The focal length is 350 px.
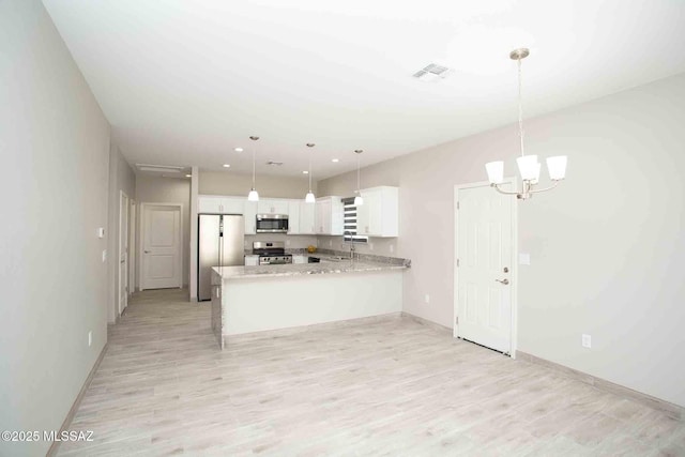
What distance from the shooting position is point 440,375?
3.52 m

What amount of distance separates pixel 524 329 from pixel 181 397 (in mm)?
3593

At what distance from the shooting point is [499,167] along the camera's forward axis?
2.34 metres

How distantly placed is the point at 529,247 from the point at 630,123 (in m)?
1.48

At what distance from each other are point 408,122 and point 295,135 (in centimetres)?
149

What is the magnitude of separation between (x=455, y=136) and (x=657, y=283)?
2.67 meters

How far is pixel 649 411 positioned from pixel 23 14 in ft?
16.4

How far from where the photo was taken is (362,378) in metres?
3.42

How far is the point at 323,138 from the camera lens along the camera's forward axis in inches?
187

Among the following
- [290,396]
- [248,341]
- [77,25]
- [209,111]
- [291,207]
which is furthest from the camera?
[291,207]

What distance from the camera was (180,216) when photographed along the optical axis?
329 inches

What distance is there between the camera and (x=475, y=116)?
3805 mm

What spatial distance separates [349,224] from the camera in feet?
23.0

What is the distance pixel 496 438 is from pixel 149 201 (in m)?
8.12

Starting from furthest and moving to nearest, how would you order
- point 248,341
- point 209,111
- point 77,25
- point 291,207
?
1. point 291,207
2. point 248,341
3. point 209,111
4. point 77,25

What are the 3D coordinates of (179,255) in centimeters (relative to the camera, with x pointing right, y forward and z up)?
(-394, 838, -65)

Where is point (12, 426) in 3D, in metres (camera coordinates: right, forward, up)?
(-1.58, 1.66, -0.95)

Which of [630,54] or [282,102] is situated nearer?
[630,54]

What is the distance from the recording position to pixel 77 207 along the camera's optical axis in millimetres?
2834

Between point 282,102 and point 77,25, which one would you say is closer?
point 77,25

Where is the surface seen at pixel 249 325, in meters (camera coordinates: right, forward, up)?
(-1.23, 4.60, -1.29)

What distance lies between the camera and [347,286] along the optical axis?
535 cm

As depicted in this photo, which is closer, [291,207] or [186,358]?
[186,358]
